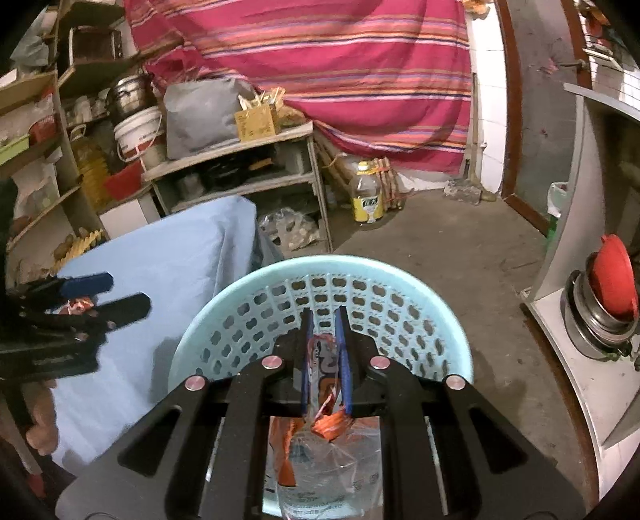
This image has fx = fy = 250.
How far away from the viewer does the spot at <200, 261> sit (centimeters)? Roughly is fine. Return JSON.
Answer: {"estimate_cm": 34}
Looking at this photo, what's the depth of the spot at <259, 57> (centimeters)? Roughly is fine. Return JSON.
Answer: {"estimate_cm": 90}
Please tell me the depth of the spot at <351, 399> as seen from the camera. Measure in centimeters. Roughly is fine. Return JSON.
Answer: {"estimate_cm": 6}
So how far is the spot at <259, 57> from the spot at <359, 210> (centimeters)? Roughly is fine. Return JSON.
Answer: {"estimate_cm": 95}
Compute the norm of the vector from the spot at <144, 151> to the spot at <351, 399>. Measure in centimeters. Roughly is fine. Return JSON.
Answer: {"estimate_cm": 139}
